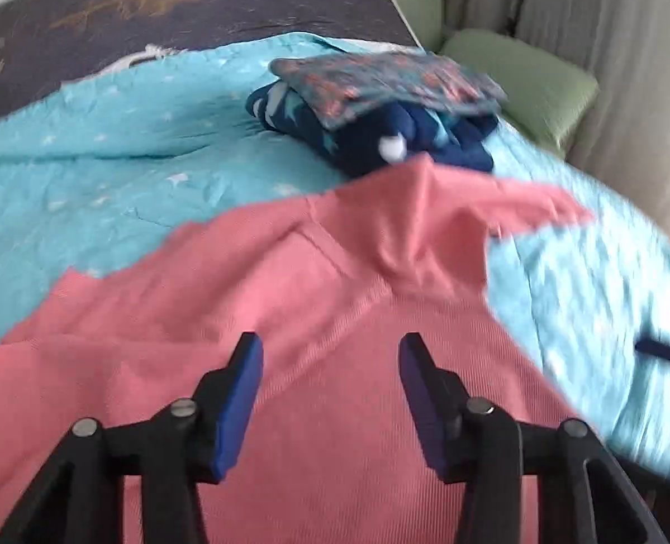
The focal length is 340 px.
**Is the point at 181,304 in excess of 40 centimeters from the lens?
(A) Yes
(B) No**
(B) No

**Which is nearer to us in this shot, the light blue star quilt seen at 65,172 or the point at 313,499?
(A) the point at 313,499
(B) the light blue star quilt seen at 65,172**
(A) the point at 313,499

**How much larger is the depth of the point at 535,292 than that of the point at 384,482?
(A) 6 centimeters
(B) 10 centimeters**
(B) 10 centimeters

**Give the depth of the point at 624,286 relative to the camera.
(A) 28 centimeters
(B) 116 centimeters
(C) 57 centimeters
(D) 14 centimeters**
(A) 28 centimeters

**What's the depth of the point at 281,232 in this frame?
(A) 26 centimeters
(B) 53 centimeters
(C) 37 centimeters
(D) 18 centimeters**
(A) 26 centimeters

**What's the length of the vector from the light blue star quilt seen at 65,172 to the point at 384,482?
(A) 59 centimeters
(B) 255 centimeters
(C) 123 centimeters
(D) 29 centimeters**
(A) 59 centimeters

